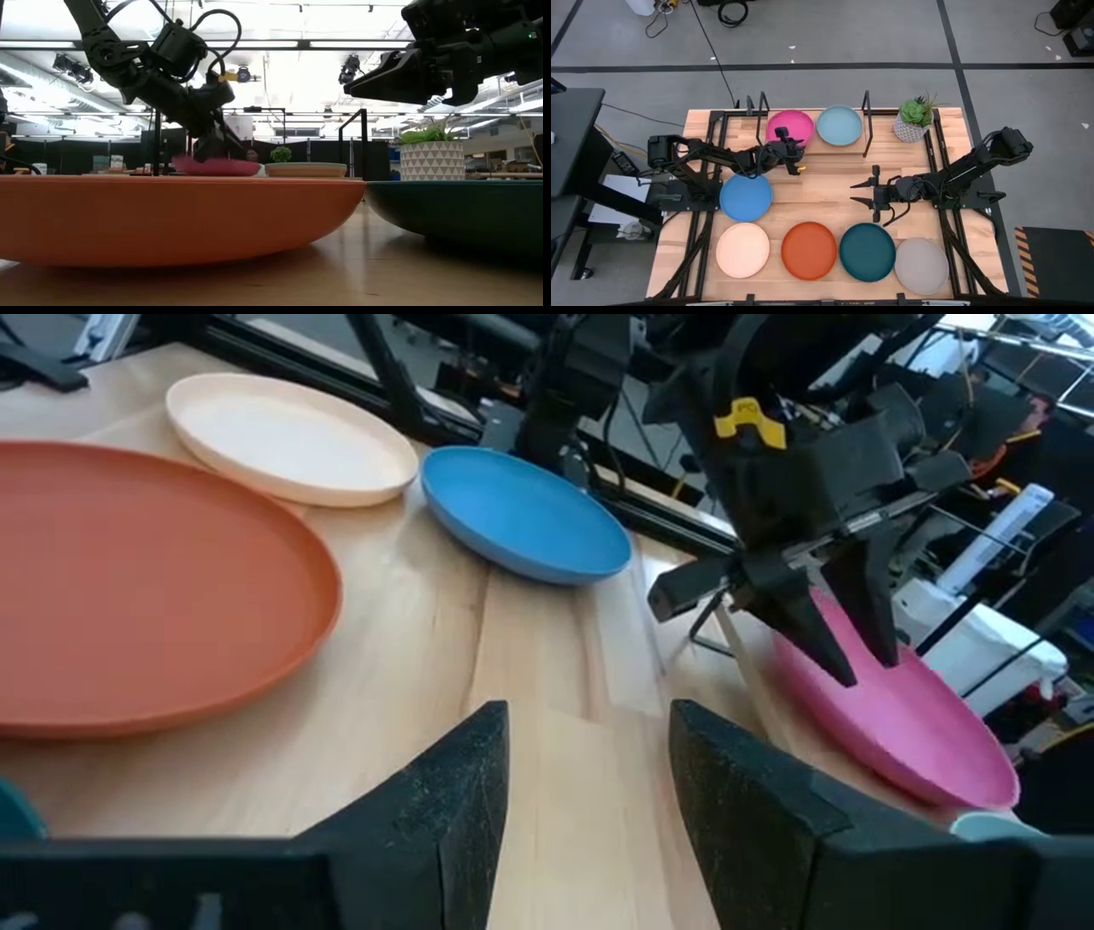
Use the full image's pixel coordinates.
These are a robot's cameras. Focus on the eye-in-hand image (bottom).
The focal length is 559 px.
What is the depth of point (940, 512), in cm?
367.0
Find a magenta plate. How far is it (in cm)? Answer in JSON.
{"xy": [905, 717], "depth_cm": 43.3}
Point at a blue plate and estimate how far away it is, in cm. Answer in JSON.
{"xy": [520, 509], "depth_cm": 52.5}
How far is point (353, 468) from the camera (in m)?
0.464
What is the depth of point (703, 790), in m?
0.089
